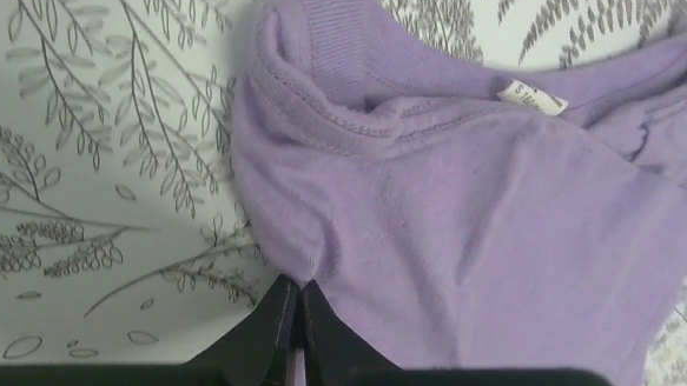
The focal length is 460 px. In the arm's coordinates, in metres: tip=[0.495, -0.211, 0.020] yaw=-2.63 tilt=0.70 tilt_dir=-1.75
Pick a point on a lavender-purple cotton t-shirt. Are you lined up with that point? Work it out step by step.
Lavender-purple cotton t-shirt: pixel (479, 231)
Spot straight below the gripper: (294, 287)
Gap right in the image ~ 0.071 m
Gap up in the image ~ 0.010 m
Image right, in the arm's axes = (cos(yaw), sin(yaw)) = (cos(-2.63), sin(-2.63)) = (-0.872, -0.490)
Image up, in the arm's axes = (-sin(yaw), cos(yaw)) = (0.490, -0.872)
Move = gap right * image right + gap up * image up = 0.071 * (-0.872, -0.490) + 0.010 * (0.490, -0.872) = (-0.057, -0.044) m
New position = tip + move = (0.495, -0.211) + (-0.057, -0.044) = (0.438, -0.255) m
Distance to move = sqrt((-0.057)**2 + (-0.044)**2) = 0.072 m
Lined up (within 0.02 m)? 0.072 >= 0.02, so no
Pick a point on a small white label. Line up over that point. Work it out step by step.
Small white label: pixel (520, 93)
Spot straight below the gripper: (294, 287)
Gap right in the image ~ 0.083 m
Gap up in the image ~ 0.059 m
Image right, in the arm's axes = (cos(yaw), sin(yaw)) = (cos(-2.63), sin(-2.63)) = (-0.872, -0.490)
Image up, in the arm's axes = (-sin(yaw), cos(yaw)) = (0.490, -0.872)
Move = gap right * image right + gap up * image up = 0.083 * (-0.872, -0.490) + 0.059 * (0.490, -0.872) = (-0.043, -0.092) m
New position = tip + move = (0.495, -0.211) + (-0.043, -0.092) = (0.452, -0.303) m
Distance to move = sqrt((-0.043)**2 + (-0.092)**2) = 0.102 m
Lined up to begin with (within 0.02 m)? 0.102 >= 0.02, so no
